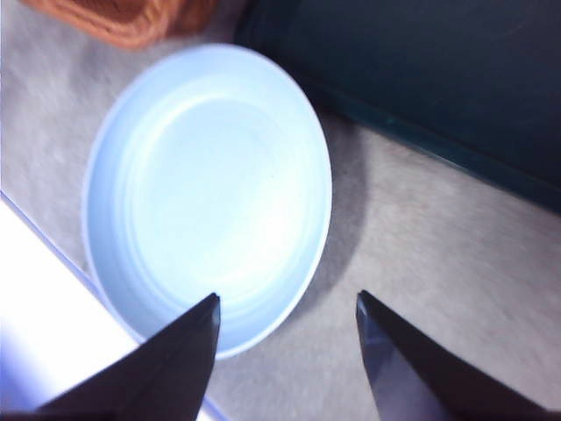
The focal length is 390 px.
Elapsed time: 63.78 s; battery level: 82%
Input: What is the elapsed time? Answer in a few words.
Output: 63.78 s
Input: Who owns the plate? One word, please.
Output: Unknown
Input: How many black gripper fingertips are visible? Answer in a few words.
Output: Two fingertips
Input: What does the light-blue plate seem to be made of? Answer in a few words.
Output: Probably plastic
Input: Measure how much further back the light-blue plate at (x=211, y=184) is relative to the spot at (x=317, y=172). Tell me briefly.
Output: About 0.044 meters.
